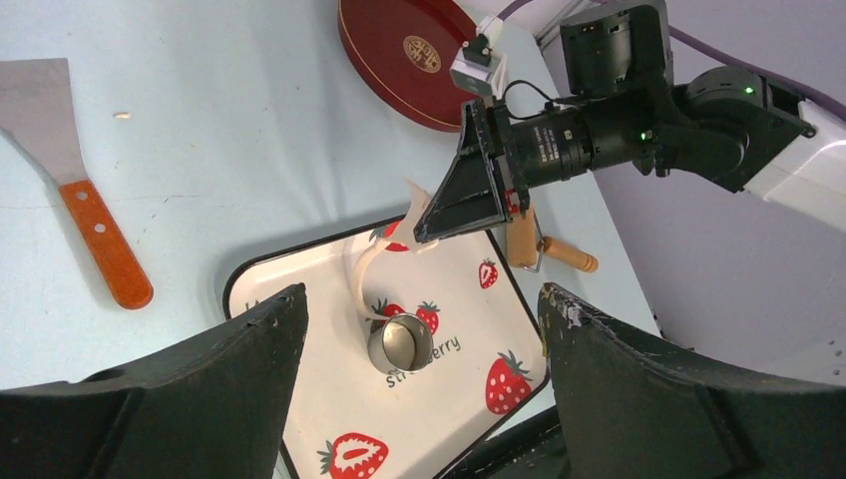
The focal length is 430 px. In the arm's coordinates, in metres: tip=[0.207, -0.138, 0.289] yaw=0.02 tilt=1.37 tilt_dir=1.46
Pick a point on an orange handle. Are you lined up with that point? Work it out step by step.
Orange handle: at (122, 271)
Where the gripper would land, going straight down: (246, 389)
Offset right in the image ≈ -0.111 m
Offset up in the image ≈ 0.078 m
Image right, in the arm's axes = (cos(yaw), sin(yaw)) = (cos(0.02), sin(0.02)) = (1.000, 0.020)
Image up, in the arm's axes = (-sin(yaw), cos(yaw)) = (-0.020, 1.000)
Move = offset right * image right + offset up * image up = -0.111 * (1.000, 0.020) + 0.078 * (-0.020, 1.000) = (-0.113, 0.076) m
Target = tip + move = (0.207, -0.138) + (-0.113, 0.076) = (0.094, -0.062) m
Length of the move = sqrt((-0.113)^2 + 0.076^2) = 0.136 m
Lined up (within 0.02 m)? 0.136 >= 0.02, so no
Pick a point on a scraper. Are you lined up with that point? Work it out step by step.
Scraper: at (36, 102)
Where the gripper would land, going straight down: (246, 389)
Offset right in the image ≈ -0.208 m
Offset up in the image ≈ 0.213 m
Image right, in the arm's axes = (cos(yaw), sin(yaw)) = (cos(0.02), sin(0.02)) = (1.000, 0.020)
Image up, in the arm's axes = (-sin(yaw), cos(yaw)) = (-0.020, 1.000)
Move = offset right * image right + offset up * image up = -0.208 * (1.000, 0.020) + 0.213 * (-0.020, 1.000) = (-0.212, 0.209) m
Target = tip + move = (0.207, -0.138) + (-0.212, 0.209) = (-0.005, 0.071) m
Length of the move = sqrt((-0.212)^2 + 0.209^2) = 0.298 m
Lined up (within 0.02 m)? 0.298 >= 0.02, so no
